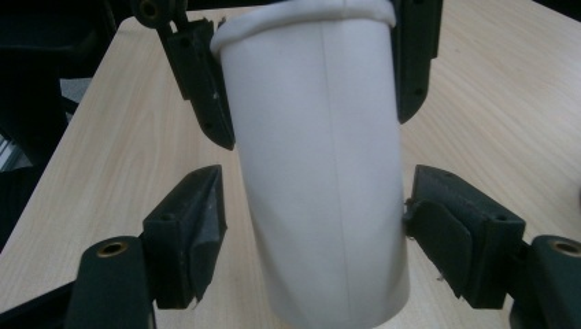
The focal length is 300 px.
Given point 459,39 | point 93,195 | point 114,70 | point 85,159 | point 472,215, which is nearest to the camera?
point 472,215

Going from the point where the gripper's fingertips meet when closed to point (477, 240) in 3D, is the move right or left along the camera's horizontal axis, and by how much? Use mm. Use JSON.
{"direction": "right", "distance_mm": 29}

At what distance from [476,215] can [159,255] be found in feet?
0.22

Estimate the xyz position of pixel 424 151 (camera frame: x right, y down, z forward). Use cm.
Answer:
(10.2, -1.1, 22.4)

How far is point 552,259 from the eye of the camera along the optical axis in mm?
51

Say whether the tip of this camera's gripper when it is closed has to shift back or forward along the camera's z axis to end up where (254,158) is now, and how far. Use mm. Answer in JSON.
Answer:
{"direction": "back", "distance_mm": 32}

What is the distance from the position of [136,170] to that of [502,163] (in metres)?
0.27

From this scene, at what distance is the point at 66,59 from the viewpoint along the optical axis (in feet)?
1.06

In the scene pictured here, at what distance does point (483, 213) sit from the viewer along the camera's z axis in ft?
0.20

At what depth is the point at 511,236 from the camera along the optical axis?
5.7 centimetres

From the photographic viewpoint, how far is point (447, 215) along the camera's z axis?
0.07 m

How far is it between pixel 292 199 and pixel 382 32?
0.05 meters

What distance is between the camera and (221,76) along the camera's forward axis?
9.1 centimetres

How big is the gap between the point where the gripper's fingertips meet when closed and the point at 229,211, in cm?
9.3

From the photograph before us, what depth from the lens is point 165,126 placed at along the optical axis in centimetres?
24.8

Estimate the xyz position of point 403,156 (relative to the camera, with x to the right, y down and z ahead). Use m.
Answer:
(0.085, -0.007, 0.221)

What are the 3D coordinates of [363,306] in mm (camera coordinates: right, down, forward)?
(21, 40, 84)

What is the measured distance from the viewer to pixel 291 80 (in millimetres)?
70

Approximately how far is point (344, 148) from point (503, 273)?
0.04 meters

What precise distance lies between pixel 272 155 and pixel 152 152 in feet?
0.59

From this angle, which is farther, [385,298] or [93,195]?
[93,195]

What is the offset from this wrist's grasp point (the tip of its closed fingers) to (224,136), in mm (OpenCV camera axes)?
(-31, -18, -13)

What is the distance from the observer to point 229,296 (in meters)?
0.15

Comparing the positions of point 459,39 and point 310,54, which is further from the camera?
point 459,39

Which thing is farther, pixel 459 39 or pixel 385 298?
pixel 459 39

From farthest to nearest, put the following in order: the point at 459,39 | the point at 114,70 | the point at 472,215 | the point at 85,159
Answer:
the point at 459,39
the point at 114,70
the point at 85,159
the point at 472,215

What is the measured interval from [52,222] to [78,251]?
33mm
